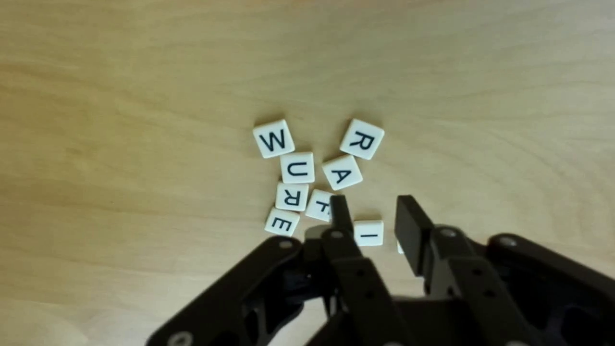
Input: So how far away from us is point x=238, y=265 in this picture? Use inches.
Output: 4 inches.
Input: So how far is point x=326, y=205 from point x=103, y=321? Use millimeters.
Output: 216 millimeters.
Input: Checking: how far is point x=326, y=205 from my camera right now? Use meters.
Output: 0.22 meters.
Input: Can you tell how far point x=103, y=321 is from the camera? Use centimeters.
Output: 29 centimeters.
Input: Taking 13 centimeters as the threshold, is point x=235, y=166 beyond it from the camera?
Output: Yes.
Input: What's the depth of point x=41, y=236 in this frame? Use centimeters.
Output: 24 centimeters.
